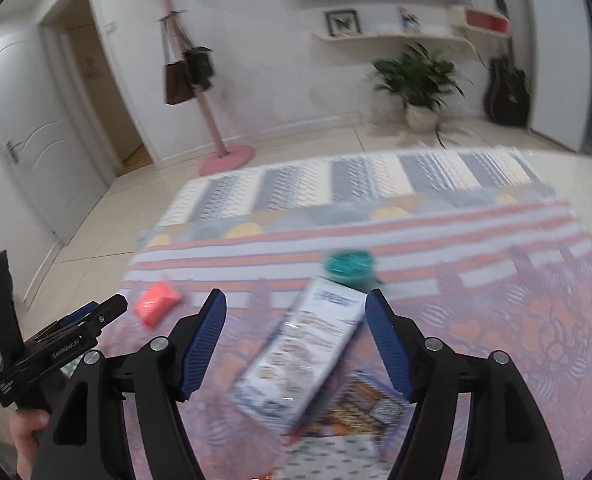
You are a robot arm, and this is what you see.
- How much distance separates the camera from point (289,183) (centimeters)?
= 41.2
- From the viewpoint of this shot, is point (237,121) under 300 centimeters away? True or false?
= true
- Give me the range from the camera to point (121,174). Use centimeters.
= 209.4
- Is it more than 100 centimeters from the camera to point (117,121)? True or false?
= true
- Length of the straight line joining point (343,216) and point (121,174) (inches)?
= 105.0
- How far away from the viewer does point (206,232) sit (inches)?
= 14.4
